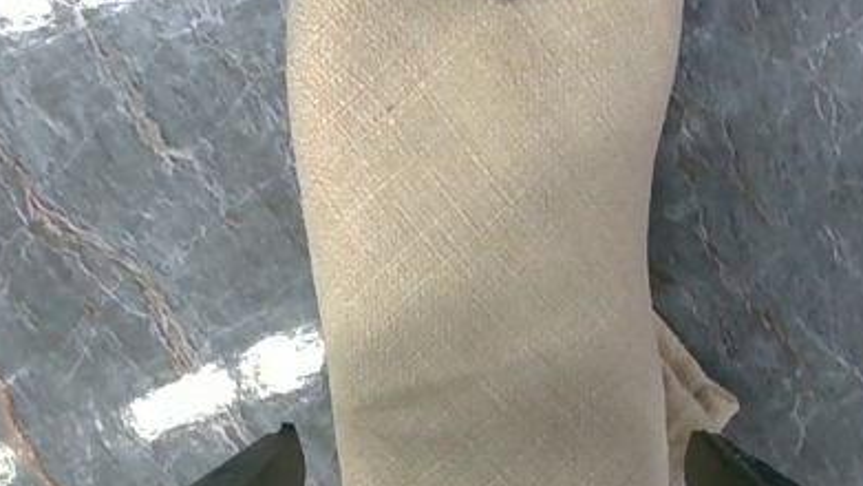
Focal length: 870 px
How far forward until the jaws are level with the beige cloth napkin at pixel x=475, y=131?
1.4 in
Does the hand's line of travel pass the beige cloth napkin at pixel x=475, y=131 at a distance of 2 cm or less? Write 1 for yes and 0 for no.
0
